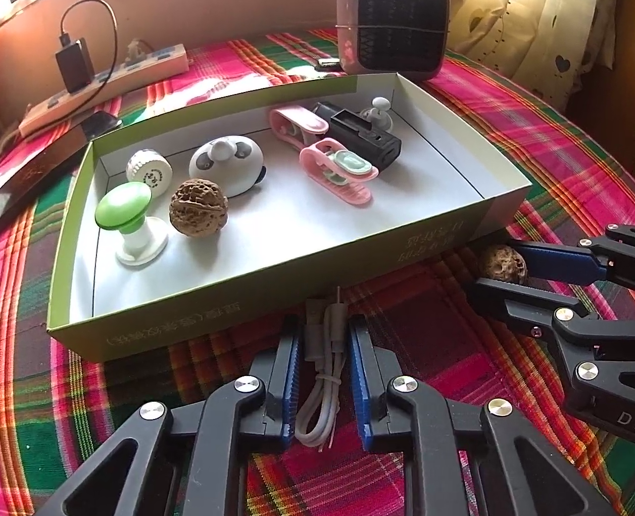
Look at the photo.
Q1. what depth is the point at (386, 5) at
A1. Around 21.4 centimetres.

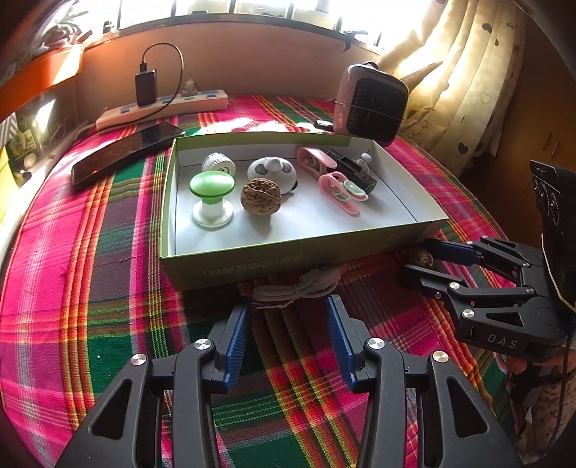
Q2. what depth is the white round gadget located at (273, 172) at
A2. Around 18.9 centimetres.

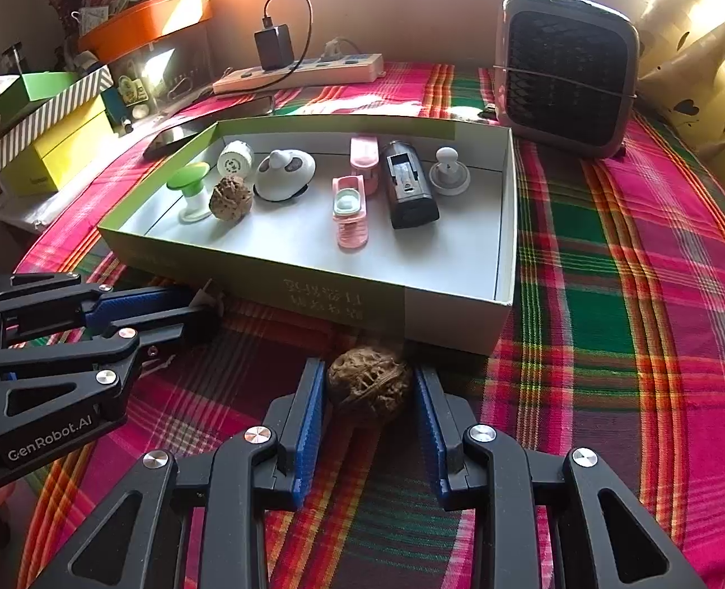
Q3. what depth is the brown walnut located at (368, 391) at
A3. Around 10.6 centimetres.

